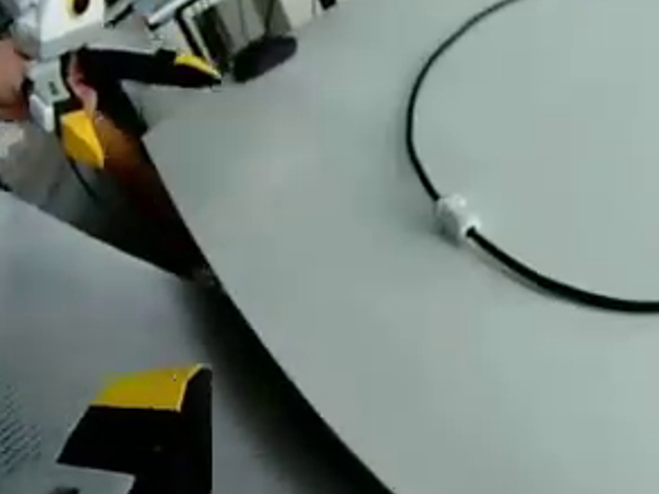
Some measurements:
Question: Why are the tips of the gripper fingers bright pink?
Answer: They aren't pink; they're black and yellow.

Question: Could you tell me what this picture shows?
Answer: A black cable with a small pale fitting on it lies on a light grey table, with black and yellow gripper fingers at the left and more equipment in the background.

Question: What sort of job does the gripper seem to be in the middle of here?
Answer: Possibly handling a cable and its fitting

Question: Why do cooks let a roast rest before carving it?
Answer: Resting helps the meat hold on to more of its juices when it's cut.

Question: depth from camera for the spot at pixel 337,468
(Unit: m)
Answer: The spot at pixel 337,468 sits about 0.259 m away.

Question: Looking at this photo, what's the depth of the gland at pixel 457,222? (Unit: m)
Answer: That's 0.299 m.

